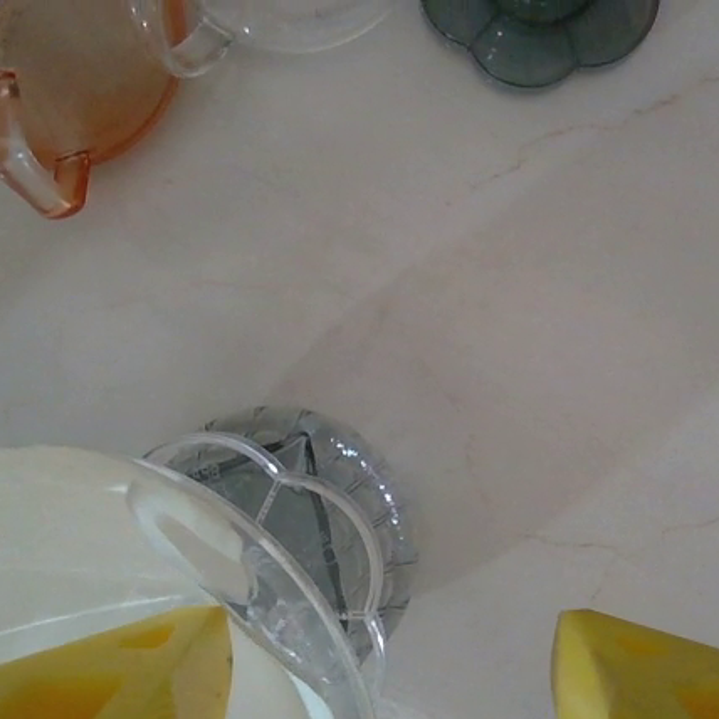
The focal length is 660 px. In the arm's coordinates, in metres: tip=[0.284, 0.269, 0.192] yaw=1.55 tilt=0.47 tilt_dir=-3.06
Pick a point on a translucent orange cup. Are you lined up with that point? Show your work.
Translucent orange cup: at (49, 68)
Going straight down, the gripper lands at: (413, 486)
Error right in the image: about -0.120 m
Error up in the image: about 0.145 m
Image right, in the arm's axes = (cos(yaw), sin(yaw)) = (cos(1.55), sin(1.55)) = (0.021, 1.000)
Image up, in the arm's axes = (-sin(yaw), cos(yaw)) = (-1.000, 0.021)
Move = error right * image right + error up * image up = -0.120 * (0.021, 1.000) + 0.145 * (-1.000, 0.021) = (-0.148, -0.117) m
Goal = tip + move = (0.284, 0.269) + (-0.148, -0.117) = (0.136, 0.152) m
Distance to move = sqrt((-0.148)^2 + (-0.117)^2) = 0.189 m
Lined up (within 0.02 m)? 0.189 >= 0.02, so no
